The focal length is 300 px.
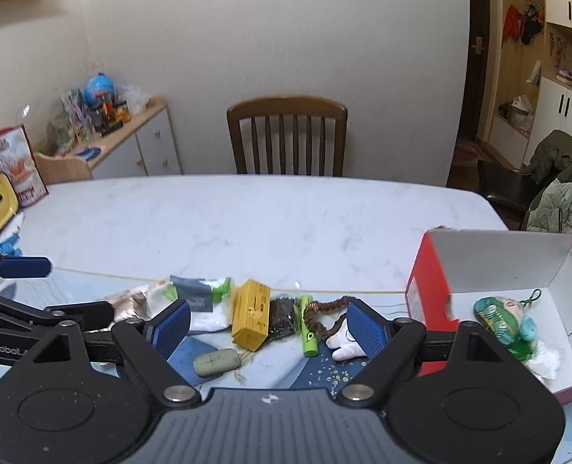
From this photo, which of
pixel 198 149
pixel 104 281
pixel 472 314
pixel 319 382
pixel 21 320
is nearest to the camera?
pixel 21 320

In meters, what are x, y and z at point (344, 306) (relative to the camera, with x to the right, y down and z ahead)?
(0.075, 0.094, 0.373)

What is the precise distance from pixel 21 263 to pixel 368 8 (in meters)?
1.238

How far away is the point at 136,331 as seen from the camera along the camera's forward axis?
79 mm

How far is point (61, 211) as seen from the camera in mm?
586

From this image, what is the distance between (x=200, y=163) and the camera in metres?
1.347

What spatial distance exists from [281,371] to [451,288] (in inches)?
9.98

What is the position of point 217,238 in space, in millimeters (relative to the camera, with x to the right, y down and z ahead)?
(-113, 11, 489)

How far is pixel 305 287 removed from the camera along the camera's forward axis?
40.5 centimetres

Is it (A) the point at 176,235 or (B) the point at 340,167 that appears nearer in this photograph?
(A) the point at 176,235

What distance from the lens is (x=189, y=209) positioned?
560 mm

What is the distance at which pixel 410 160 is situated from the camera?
1.282 meters

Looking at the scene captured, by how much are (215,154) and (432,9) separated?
114.5 centimetres

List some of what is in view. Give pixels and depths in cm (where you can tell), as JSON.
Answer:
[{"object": "red box", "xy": [430, 286], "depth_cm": 29.5}, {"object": "dark mesh packet", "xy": [282, 315]}, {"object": "grey-green oblong bar", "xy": [217, 363], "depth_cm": 30.3}, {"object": "brown braided cord", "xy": [328, 310]}, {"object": "white marble table", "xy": [232, 220], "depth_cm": 52.5}, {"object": "green tube", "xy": [306, 325], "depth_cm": 33.3}]

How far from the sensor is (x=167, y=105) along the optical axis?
3.799 feet

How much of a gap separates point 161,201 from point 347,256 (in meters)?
0.385

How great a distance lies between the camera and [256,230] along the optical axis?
1.650ft

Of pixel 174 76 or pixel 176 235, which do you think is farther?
pixel 174 76
